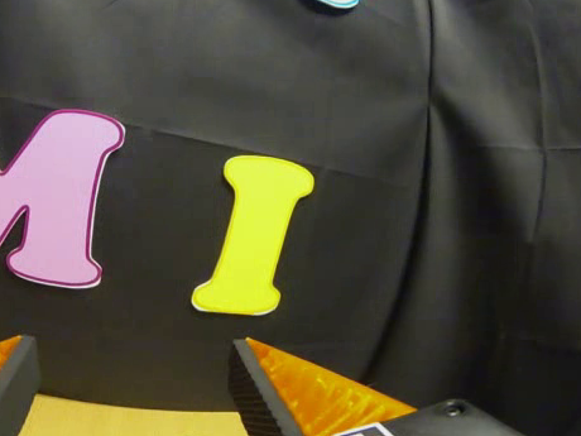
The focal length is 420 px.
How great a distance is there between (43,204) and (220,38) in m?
0.427

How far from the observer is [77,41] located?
50.0 cm

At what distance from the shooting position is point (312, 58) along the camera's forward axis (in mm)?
696

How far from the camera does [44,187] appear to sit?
0.507 meters

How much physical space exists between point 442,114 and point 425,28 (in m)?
0.240

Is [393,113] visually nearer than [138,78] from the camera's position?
No

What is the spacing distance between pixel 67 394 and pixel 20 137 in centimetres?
56.0

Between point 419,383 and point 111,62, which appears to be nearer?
point 111,62

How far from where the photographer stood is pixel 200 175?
621 millimetres

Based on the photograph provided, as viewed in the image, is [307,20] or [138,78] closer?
[138,78]

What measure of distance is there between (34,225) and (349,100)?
0.609 metres

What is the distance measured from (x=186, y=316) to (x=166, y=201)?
231mm

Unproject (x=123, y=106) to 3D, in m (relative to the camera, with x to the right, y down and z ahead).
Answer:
(-0.249, -0.192, 0.549)

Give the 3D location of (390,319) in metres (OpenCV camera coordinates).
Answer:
(0.239, 0.253, 0.863)

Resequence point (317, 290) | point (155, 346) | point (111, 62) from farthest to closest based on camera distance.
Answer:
point (317, 290) → point (155, 346) → point (111, 62)

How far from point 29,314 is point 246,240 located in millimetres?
389

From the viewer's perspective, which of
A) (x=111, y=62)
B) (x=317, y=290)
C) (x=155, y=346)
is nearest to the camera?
(x=111, y=62)

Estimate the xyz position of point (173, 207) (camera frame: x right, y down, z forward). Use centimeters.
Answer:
(-18.2, -1.7, 60.9)

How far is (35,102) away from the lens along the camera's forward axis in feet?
1.580

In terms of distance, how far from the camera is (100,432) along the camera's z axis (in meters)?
0.581

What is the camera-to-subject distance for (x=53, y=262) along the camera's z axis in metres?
0.533

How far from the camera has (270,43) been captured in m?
0.656

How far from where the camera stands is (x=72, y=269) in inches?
21.64
